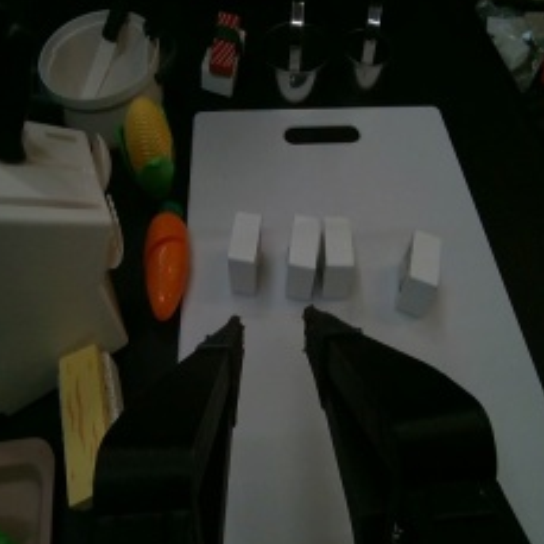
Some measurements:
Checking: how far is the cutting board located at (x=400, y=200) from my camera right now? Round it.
40 centimetres

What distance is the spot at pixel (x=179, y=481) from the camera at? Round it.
7 centimetres

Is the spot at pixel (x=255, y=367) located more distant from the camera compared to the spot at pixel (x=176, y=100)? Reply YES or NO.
NO

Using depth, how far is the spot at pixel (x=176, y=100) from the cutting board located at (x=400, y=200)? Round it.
29 centimetres

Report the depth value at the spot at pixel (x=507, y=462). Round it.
29 centimetres

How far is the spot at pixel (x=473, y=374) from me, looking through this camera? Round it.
32 centimetres

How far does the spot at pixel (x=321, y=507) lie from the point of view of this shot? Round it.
28 centimetres

